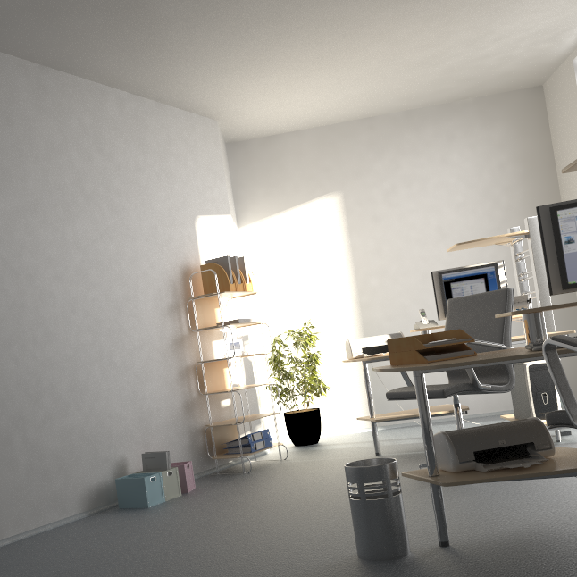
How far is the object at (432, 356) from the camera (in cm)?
332.8
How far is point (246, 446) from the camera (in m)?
6.220
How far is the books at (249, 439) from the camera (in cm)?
626.4
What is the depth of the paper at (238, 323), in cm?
637.5
